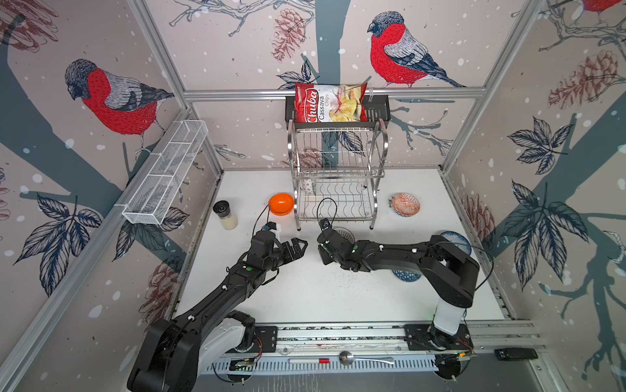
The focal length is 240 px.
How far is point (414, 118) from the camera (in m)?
1.09
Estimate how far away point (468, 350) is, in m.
0.72
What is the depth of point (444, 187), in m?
1.19
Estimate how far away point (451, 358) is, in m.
0.71
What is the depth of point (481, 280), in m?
0.51
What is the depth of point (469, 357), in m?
0.70
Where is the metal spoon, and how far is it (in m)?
(346, 358), 0.689 m
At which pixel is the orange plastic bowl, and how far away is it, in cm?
(281, 204), 105.7 cm
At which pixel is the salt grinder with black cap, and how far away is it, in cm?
(222, 209), 94.2 cm
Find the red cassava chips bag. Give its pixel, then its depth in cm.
(314, 102), 90.5 cm
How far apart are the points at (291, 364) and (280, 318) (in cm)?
13.4
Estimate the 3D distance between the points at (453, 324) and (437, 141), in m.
0.86
